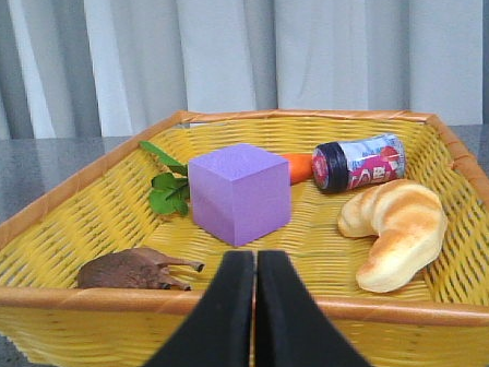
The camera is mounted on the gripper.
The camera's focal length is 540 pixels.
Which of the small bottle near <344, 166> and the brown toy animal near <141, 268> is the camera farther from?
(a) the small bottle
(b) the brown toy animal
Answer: (a) the small bottle
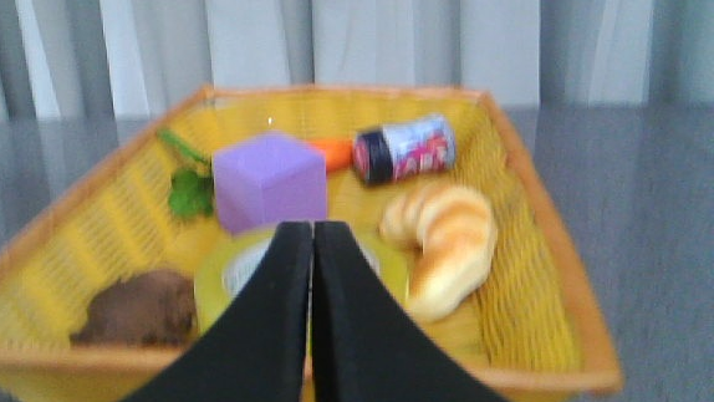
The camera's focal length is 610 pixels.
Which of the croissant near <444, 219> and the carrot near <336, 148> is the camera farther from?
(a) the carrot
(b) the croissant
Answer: (a) the carrot
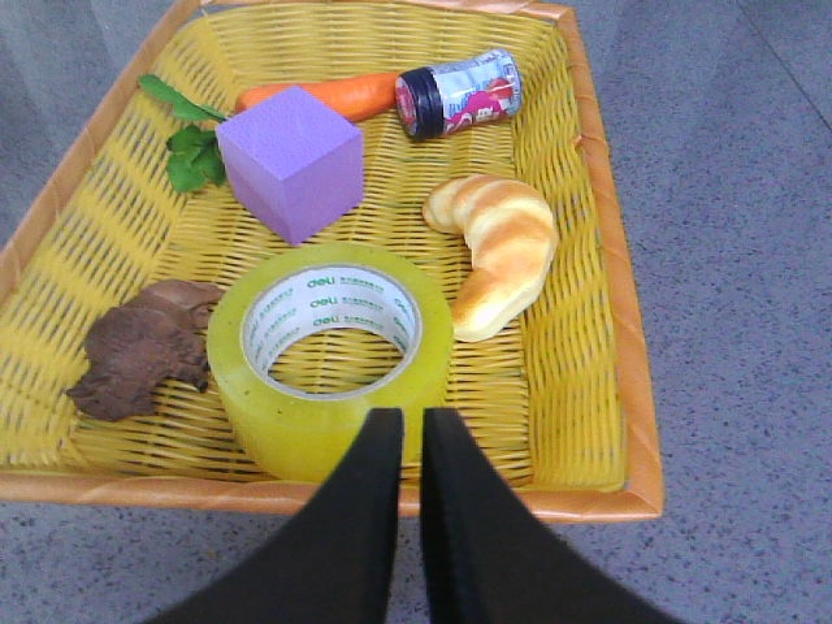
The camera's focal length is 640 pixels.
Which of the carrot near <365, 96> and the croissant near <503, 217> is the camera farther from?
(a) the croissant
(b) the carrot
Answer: (b) the carrot
